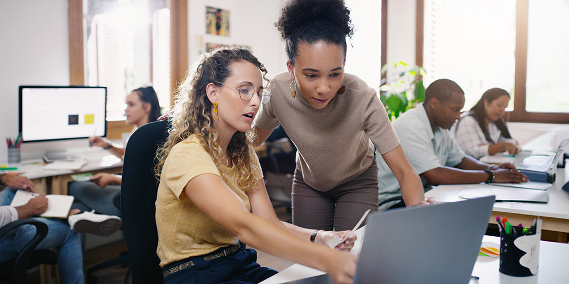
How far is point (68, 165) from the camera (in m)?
2.662
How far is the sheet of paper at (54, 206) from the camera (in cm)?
222.1
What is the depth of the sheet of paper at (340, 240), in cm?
107.6
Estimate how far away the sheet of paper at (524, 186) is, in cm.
199.4
